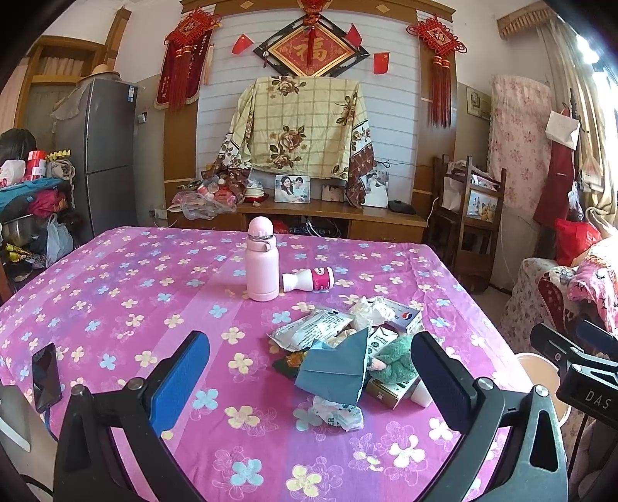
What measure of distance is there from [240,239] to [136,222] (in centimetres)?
147.7

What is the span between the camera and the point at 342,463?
19.1cm

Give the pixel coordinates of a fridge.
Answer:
(104, 155)

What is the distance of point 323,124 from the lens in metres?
1.418

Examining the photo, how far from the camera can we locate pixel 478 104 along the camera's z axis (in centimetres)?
129.5

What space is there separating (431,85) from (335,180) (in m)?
1.184

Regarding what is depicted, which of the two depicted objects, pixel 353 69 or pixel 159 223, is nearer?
pixel 353 69

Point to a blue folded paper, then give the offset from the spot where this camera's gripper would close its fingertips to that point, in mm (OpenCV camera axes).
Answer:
[334, 371], offset (29, 83, 114)

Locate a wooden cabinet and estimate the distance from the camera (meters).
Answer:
[332,222], 1.597 meters

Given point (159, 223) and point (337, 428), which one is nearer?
point (337, 428)

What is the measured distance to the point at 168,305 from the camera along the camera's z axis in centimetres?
43.2

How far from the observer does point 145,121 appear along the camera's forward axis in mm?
1473

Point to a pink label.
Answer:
(322,279)

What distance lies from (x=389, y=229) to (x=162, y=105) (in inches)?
83.12

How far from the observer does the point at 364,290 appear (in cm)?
54.3

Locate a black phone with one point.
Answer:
(46,377)

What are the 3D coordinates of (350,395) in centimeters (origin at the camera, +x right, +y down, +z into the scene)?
(4.3, 13.2, 21.2)

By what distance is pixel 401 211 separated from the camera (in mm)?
1615

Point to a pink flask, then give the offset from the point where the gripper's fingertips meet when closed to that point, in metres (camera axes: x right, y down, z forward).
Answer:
(262, 265), offset (-0.087, -0.035, 0.314)

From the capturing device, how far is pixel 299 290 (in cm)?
52.7

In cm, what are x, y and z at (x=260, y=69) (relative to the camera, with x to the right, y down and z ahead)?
(-36.2, -149.3, 132.1)

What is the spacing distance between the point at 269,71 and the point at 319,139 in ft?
2.368

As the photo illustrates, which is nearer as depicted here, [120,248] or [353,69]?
[120,248]
